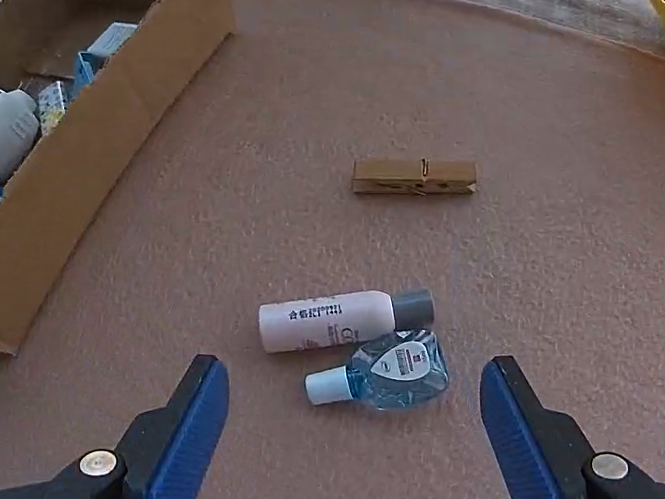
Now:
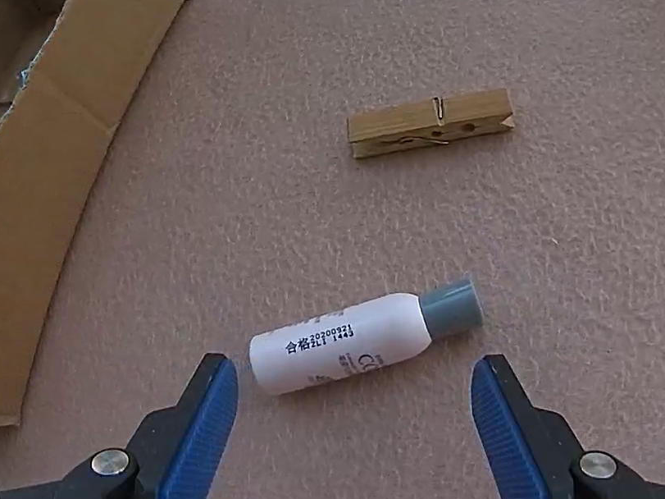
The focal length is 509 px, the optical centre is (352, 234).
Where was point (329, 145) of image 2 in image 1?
[335, 178]
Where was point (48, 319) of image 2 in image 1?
[64, 269]
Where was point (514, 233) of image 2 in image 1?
[463, 265]
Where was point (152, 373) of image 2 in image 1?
[160, 325]
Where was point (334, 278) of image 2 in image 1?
[325, 275]
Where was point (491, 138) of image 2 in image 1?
[457, 196]
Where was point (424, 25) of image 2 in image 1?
[422, 102]
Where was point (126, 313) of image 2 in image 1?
[144, 275]
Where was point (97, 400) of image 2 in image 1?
[103, 343]
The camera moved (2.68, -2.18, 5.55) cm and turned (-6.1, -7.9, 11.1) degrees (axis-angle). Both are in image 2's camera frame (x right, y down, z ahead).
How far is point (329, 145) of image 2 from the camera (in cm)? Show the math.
Match in image 1: (335, 178)
Lens distortion: small
Without the rotation = (335, 178) rotated by (6.1, 7.9, -11.1) degrees = (389, 120)
Shift in x = 389 - 329 = 60 px
Pixels from centre = 389 - 352 = 37 px
Depth = (focal length * move right - pixels from centre * move ahead) / shift = (509 * 2.68 - 37 * 5.55) / 60 = (1364.12 - 205.35) / 60 = 1158.77 / 60 = 19.3 cm
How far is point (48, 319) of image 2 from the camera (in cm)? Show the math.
Match in image 1: (64, 269)
Lens distortion: too large to triangulate
Estimated depth ≈ 20.6 cm
